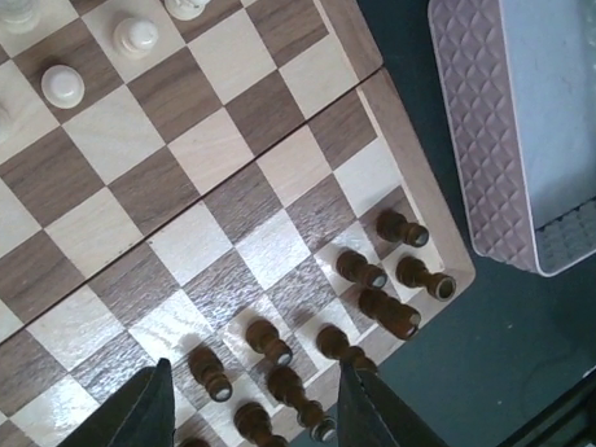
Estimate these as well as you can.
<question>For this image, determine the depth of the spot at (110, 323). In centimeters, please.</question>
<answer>21.9 cm</answer>
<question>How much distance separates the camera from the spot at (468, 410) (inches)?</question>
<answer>14.8 in</answer>
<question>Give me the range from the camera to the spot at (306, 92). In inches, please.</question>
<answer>9.3 in</answer>
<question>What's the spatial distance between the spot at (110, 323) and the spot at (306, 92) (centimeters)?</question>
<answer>13.7 cm</answer>
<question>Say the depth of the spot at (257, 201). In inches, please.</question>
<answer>9.4 in</answer>
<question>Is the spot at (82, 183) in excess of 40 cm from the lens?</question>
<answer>no</answer>
